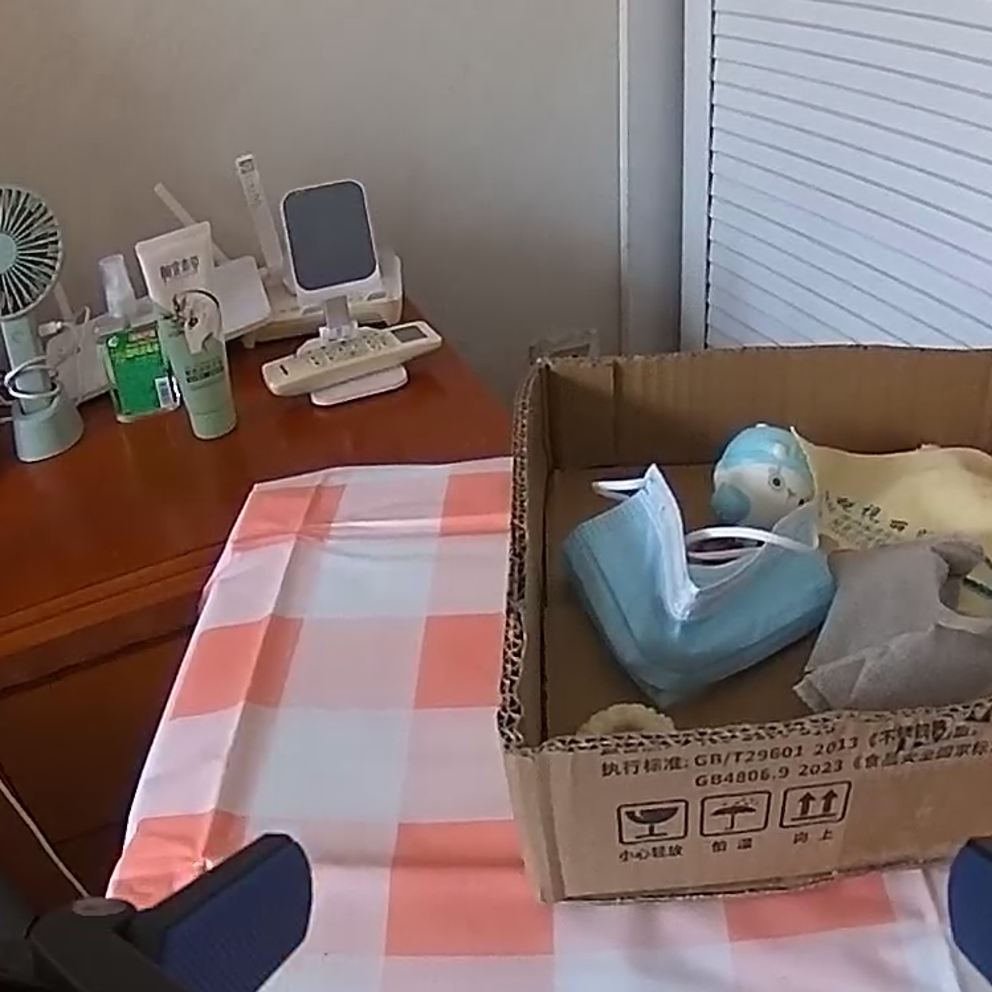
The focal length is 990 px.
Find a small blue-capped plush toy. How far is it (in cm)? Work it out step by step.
Pixel: (768, 476)
Edges: (714, 471), (814, 481)
Size in the image = sqrt((814 - 714)^2 + (481 - 471)^2) = 100 px
Real size: about 4.2 cm
Distance from the camera = focal length * real size / size in the image = 990 * 4.2 / 100 = 41.6 cm
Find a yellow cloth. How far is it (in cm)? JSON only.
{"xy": [921, 502], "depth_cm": 42.5}
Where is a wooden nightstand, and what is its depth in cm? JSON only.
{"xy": [113, 542], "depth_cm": 56.4}
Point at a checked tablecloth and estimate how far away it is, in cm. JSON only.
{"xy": [378, 621], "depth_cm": 41.6}
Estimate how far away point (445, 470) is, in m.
0.50
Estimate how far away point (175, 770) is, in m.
0.35
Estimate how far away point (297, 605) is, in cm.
42.3
